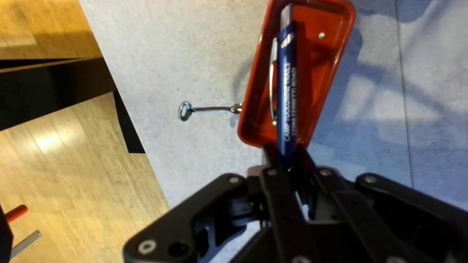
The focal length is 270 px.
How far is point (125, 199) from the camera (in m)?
1.306
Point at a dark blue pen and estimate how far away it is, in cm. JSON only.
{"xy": [286, 75], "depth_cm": 14.9}
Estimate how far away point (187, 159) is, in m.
0.252
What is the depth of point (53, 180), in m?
1.323
